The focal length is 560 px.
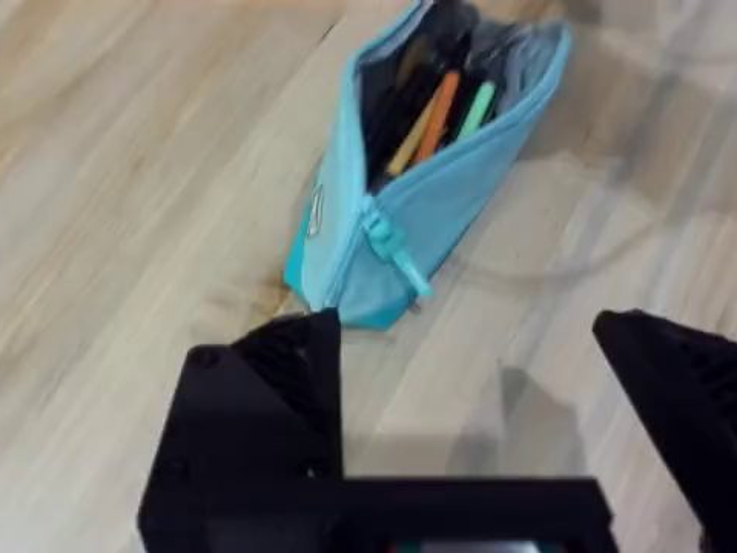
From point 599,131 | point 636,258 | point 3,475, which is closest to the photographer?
point 3,475

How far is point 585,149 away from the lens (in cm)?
40.9

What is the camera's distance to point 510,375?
0.35m

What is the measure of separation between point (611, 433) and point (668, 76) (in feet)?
0.89

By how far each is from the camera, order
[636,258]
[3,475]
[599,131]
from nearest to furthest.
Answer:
[3,475] < [636,258] < [599,131]

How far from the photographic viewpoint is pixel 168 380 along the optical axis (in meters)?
0.35

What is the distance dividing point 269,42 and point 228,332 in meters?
0.23

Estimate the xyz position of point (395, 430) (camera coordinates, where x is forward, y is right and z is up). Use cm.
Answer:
(34.0, 1.6, -9.4)

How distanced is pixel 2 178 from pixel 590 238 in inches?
16.32

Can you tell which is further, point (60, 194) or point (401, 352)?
point (60, 194)

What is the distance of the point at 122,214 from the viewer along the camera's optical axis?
38.3cm

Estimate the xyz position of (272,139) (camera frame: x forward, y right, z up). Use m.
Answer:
(0.405, -0.070, 0.100)

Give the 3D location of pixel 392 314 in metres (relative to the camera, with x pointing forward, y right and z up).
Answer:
(0.351, 0.015, -0.024)

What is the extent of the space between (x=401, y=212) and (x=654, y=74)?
26.5cm

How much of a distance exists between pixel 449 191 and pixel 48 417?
27.8 cm

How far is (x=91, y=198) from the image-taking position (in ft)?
1.26

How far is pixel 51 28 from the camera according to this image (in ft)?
1.42

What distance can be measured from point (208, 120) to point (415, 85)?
15.3cm

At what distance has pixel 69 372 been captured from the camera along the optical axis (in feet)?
1.13

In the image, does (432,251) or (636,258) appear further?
(636,258)

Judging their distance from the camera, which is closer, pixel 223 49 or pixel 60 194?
pixel 60 194

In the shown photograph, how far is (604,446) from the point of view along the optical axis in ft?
1.12

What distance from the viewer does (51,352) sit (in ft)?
1.15
